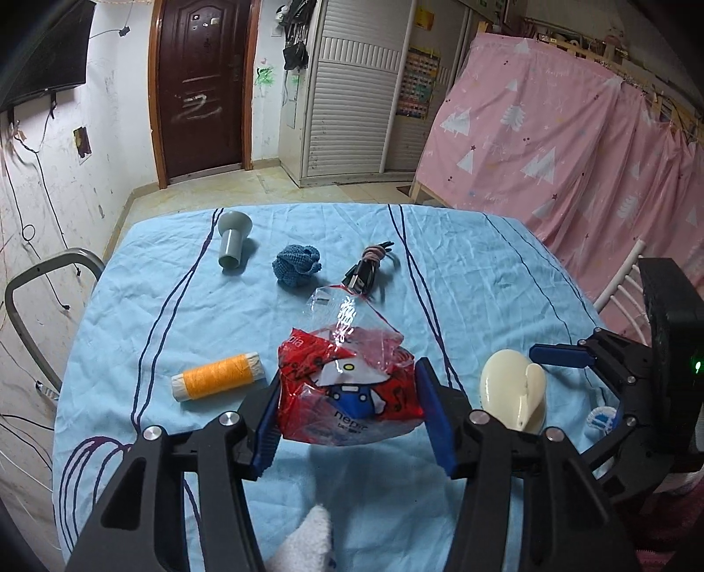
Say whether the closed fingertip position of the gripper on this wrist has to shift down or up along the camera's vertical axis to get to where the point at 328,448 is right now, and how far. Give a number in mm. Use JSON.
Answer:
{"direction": "down", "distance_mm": 46}

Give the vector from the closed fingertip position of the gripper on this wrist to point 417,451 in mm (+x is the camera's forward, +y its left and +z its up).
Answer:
(3, -36, -52)

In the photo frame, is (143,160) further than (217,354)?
Yes

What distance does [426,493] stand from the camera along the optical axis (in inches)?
4.53

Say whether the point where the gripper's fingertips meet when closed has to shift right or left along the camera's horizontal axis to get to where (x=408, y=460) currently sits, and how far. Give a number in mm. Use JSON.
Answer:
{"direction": "right", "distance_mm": 31}

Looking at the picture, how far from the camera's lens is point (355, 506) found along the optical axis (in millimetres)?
107

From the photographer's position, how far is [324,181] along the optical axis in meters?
2.092

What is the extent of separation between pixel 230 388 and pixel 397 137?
2.517 m

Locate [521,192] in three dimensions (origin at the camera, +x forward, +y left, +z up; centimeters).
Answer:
(119.7, -91.8, 58.3)

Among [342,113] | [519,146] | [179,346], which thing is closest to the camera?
[179,346]

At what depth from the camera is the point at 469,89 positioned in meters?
1.229

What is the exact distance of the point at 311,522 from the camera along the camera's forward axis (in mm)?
98

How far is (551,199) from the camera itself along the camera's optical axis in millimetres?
1052

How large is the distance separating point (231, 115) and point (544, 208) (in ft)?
8.268

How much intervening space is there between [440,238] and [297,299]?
18.8 cm

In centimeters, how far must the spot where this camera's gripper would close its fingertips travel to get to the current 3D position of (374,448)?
4.9

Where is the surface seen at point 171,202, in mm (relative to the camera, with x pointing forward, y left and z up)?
(1717, 1474, 778)

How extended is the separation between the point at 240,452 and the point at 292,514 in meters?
0.073

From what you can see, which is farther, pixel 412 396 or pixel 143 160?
pixel 143 160

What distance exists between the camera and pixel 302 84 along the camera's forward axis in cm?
146.3

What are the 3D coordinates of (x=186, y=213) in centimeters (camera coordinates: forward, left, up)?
(26.3, 19.7, 10.1)

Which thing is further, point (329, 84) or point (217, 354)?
point (329, 84)

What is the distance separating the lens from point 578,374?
0.184m

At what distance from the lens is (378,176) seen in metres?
2.285

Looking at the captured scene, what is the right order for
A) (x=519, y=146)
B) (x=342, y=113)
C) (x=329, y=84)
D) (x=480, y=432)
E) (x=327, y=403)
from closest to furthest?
(x=480, y=432) < (x=327, y=403) < (x=519, y=146) < (x=329, y=84) < (x=342, y=113)

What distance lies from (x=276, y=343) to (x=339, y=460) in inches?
3.36

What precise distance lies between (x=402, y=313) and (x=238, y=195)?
81.22 inches
